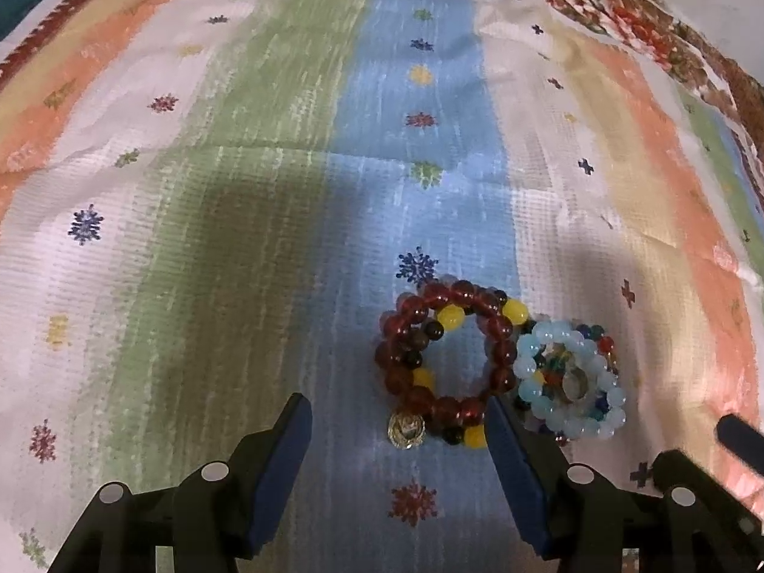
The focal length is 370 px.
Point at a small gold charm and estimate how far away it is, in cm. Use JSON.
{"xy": [406, 428], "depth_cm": 16.2}
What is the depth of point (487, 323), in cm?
18.3
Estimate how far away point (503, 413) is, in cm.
10.4
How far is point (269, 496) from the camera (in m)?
0.078
